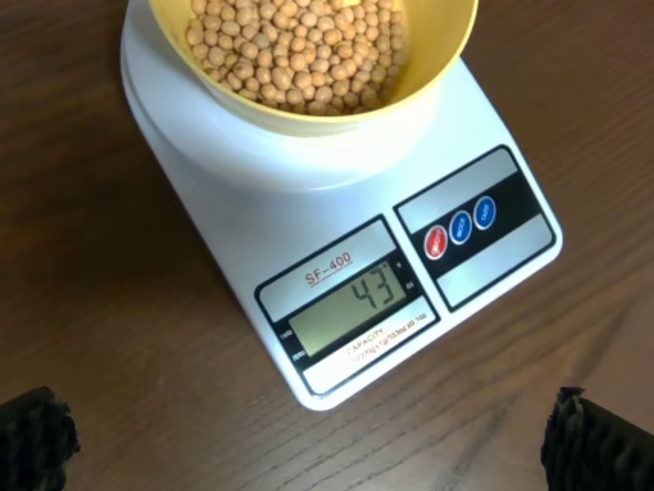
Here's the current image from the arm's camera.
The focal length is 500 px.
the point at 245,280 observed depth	209 mm
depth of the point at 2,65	232 mm
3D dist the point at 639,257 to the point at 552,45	128 mm
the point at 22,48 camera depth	235 mm
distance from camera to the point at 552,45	285 mm
